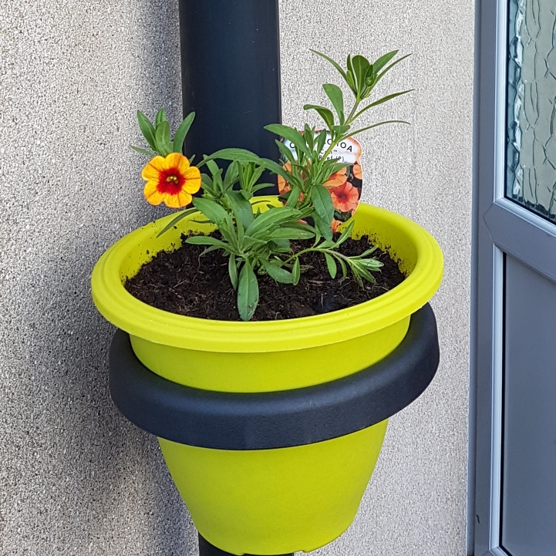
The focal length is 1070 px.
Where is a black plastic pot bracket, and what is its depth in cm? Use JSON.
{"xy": [281, 406], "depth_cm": 71.3}
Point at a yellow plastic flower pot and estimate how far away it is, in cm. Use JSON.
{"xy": [277, 370], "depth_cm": 71.2}
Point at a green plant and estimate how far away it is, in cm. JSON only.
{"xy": [241, 183], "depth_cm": 80.5}
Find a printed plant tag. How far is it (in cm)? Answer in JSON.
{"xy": [339, 180], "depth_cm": 81.9}
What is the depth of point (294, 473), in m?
0.755
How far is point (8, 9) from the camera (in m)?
0.743
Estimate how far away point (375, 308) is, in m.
0.713
